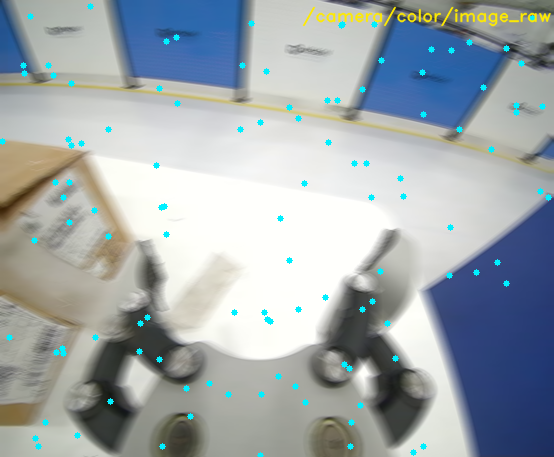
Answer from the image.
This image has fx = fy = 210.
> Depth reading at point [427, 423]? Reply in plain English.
The camera is separated from point [427, 423] by 0.21 m.
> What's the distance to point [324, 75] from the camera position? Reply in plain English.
The depth of point [324, 75] is 2.30 m.
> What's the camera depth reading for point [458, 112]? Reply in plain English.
The depth at point [458, 112] is 2.33 m.
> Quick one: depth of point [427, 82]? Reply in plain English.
Point [427, 82] appears at a camera distance of 2.17 m.
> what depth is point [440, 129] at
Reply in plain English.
Relative to the camera, point [440, 129] sits at a depth of 2.53 m.
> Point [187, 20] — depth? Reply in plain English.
The camera sees point [187, 20] at a depth of 2.04 m.
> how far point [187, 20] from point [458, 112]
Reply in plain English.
The estimated distance from point [458, 112] to point [187, 20] is 3.29 m.
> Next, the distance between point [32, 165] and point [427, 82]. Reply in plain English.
Going straight from point [32, 165] to point [427, 82] covers 3.26 m.
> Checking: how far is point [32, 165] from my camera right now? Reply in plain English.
Seen from the camera, point [32, 165] lies at a depth of 0.19 m.
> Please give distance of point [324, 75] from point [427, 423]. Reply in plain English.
Straight-line distance, point [324, 75] to point [427, 423]: 2.88 m.
